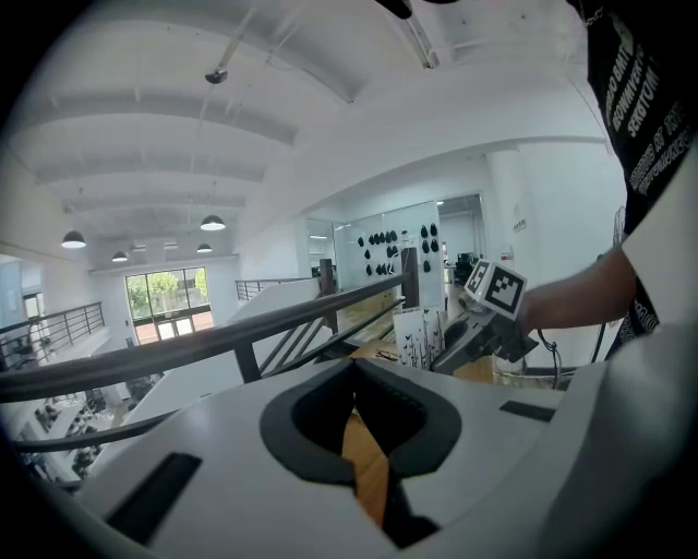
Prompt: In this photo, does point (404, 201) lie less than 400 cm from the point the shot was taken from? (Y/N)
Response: Y

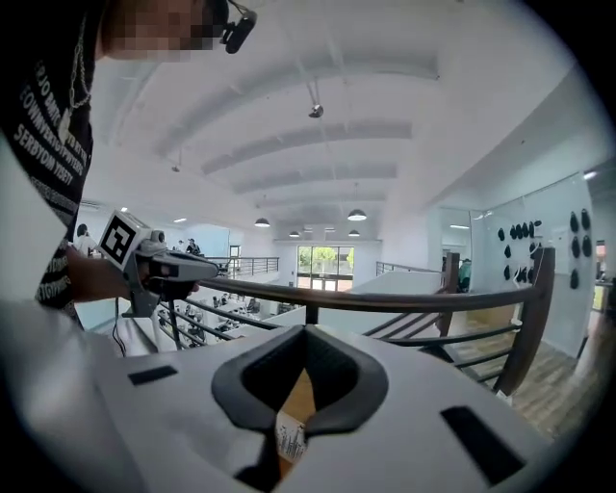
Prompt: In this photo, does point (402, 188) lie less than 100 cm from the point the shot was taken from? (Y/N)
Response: N

